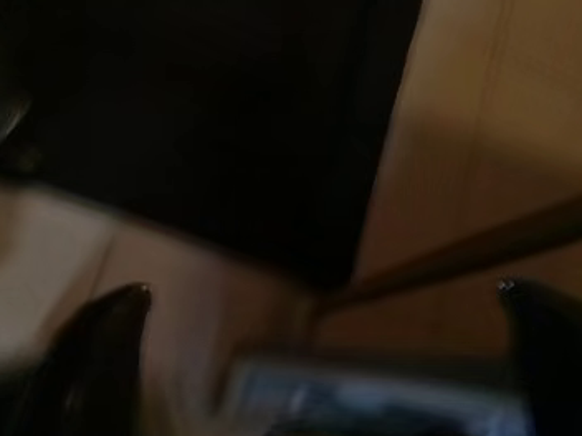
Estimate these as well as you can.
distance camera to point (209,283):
98.6 cm.
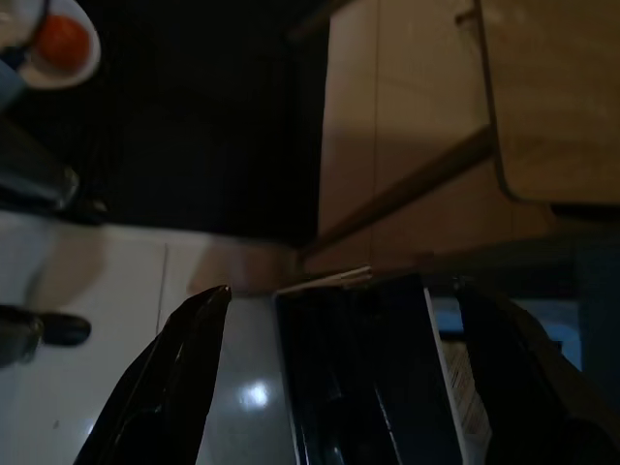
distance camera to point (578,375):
7.2 cm.
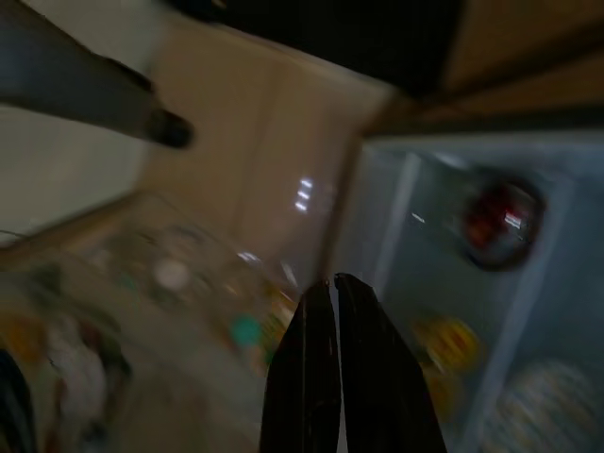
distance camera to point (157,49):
82.1 cm.
